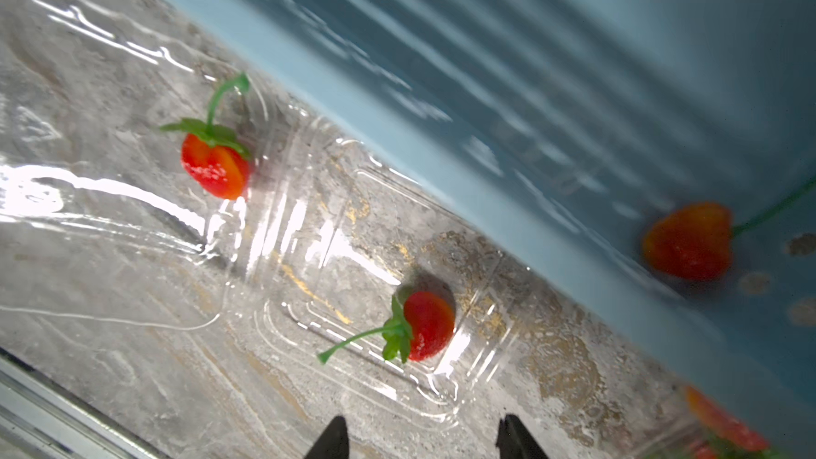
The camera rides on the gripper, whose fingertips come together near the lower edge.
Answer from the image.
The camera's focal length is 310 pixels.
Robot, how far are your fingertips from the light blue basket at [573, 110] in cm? 11.3 centimeters.
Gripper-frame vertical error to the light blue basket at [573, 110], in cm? 8.3 centimeters up.
